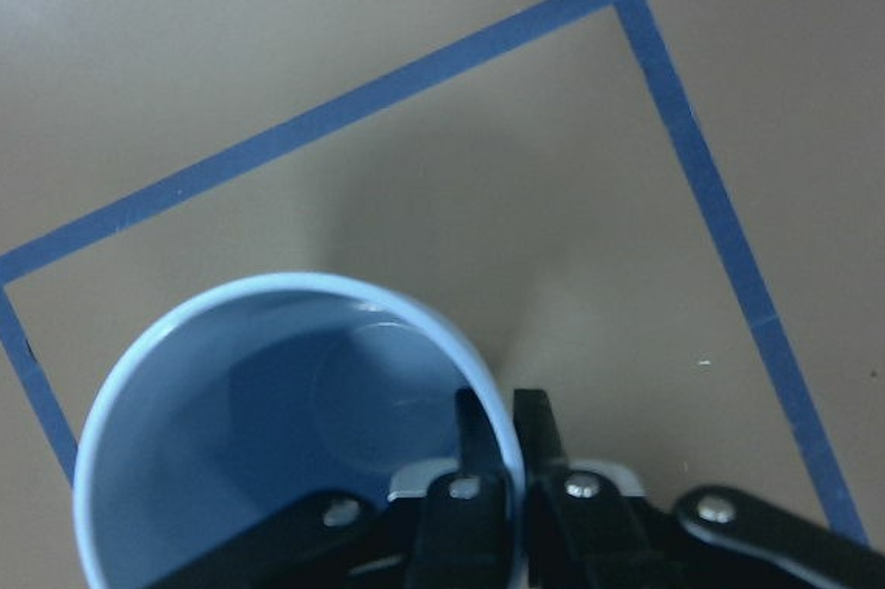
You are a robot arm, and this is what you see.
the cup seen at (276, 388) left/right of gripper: Left.
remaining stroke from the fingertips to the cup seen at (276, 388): 4.2 cm.
